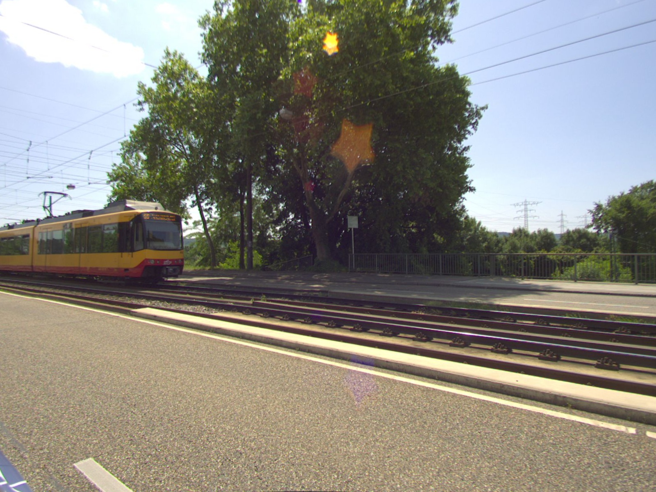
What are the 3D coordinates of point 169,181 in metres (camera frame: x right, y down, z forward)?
(-15.20, -5.98, 38.59)

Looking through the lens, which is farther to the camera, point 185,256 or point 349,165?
point 349,165

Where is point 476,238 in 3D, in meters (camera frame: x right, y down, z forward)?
(24.89, -1.31, 69.83)

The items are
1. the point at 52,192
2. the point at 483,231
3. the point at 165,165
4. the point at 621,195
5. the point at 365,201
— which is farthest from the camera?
the point at 483,231

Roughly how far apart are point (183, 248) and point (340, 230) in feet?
65.5

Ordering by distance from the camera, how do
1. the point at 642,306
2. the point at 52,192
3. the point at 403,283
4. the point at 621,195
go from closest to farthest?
the point at 642,306, the point at 403,283, the point at 52,192, the point at 621,195

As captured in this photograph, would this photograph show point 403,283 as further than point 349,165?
No

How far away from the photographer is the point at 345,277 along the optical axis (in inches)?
917

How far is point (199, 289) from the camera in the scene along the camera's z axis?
17.4 metres

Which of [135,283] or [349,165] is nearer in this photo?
[135,283]

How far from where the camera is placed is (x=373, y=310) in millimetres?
10134

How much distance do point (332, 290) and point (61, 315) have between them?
934 centimetres

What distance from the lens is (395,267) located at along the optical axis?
96.0 feet

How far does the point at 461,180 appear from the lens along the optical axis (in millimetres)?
21487

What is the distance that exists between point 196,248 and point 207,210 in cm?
1841

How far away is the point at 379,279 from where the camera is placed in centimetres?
2189

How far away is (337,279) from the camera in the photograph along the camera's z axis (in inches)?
880

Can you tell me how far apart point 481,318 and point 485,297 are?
326 cm

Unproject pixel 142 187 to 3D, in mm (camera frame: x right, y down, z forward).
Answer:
(-18069, -5532, 38899)

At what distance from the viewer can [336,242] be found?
106 feet

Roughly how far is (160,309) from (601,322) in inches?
400

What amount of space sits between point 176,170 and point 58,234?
1636 cm

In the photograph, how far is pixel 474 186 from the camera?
24335mm
